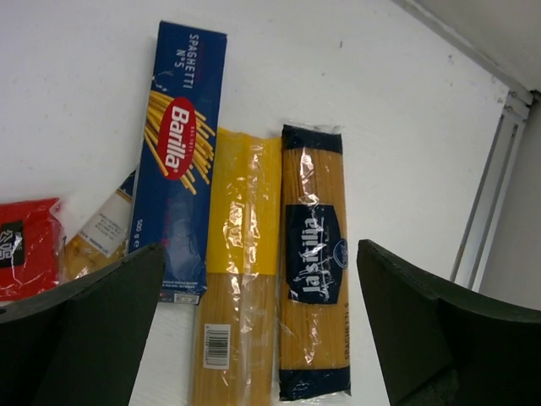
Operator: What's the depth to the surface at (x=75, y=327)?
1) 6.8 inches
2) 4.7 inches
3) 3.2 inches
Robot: 3
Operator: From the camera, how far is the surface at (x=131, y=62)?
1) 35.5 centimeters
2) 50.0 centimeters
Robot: 1
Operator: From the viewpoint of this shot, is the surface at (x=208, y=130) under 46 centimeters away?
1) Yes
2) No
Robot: 1
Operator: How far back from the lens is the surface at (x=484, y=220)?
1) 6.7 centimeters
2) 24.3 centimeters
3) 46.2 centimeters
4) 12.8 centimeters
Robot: 3
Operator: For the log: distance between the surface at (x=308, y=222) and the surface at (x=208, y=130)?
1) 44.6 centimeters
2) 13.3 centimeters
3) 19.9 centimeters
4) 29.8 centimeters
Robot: 2
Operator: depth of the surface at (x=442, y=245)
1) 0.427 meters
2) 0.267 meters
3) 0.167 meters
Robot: 1
